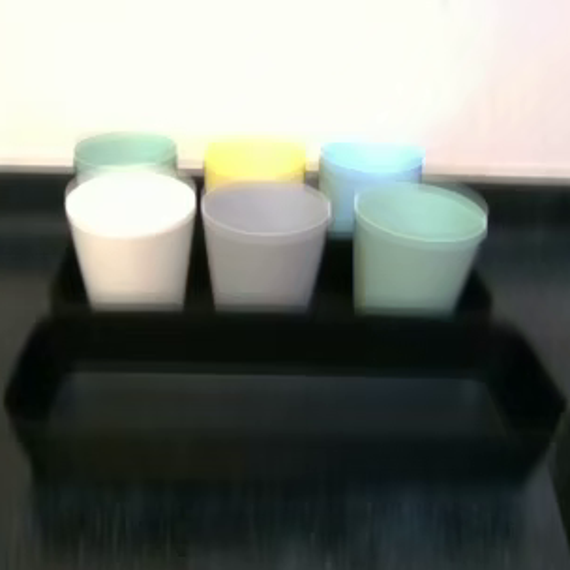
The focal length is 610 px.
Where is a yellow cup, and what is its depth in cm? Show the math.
Pixel: (239, 158)
Edges: (205, 166), (303, 156)
Size in pixels = √((303 - 205)² + (166 - 156)²) = 99 px
True size ≈ 7.0 cm
Distance from the camera = focal length · true size / size in pixels = 610 · 7.0 / 99 = 43.1 cm
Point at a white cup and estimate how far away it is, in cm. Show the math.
Pixel: (130, 209)
Edges: (74, 240), (190, 240)
Size in pixels = 190 - 74 = 116 px
True size ≈ 6.5 cm
Distance from the camera = focal length · true size / size in pixels = 610 · 6.5 / 116 = 34.2 cm
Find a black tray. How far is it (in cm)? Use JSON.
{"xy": [227, 396], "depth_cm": 33.2}
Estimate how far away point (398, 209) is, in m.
0.37
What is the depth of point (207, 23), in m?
0.44
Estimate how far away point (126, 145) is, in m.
0.44
